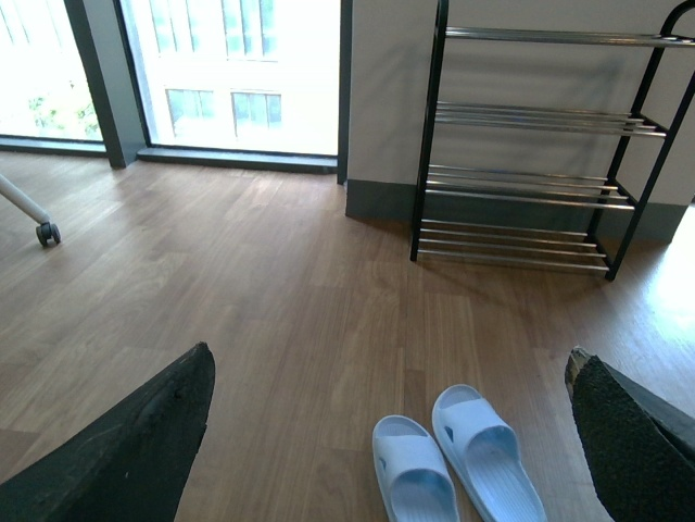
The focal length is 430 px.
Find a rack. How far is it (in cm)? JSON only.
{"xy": [611, 195], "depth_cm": 117.3}
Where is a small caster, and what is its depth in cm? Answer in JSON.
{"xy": [47, 231], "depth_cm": 116.9}
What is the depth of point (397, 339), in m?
0.832
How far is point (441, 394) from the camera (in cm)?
70.1
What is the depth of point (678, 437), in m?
0.069
